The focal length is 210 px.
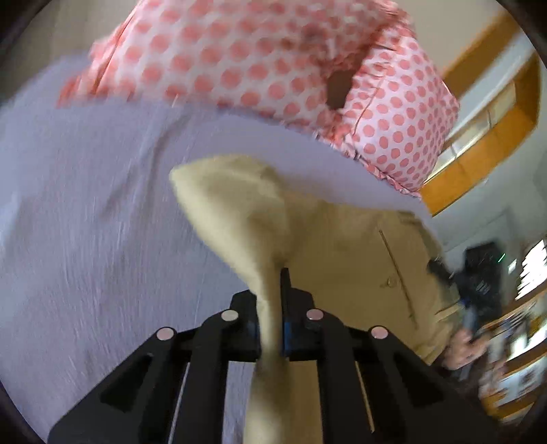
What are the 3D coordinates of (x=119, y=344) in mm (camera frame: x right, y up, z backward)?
(-99, -77, -90)

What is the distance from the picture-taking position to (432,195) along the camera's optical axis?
1.459 meters

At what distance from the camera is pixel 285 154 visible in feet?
0.930

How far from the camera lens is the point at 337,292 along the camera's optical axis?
0.590 ft

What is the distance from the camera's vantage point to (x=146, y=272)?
126mm

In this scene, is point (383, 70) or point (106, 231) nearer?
point (106, 231)

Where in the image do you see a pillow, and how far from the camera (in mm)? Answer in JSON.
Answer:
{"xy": [273, 57], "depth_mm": 243}

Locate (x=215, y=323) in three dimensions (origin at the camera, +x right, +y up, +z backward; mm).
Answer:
(-22, -38, -72)

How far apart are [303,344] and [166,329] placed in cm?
5.3

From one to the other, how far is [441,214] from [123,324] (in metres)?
2.085

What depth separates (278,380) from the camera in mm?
73

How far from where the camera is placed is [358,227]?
0.236 metres

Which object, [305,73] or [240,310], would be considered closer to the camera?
[240,310]

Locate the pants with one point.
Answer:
(273, 218)

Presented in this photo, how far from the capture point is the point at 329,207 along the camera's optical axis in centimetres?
22.9

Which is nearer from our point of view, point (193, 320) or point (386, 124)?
point (193, 320)

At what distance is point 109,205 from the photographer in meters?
0.130

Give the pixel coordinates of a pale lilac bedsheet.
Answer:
[85,204]

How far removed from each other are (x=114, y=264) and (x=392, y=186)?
0.583 meters

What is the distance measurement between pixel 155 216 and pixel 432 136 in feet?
2.073
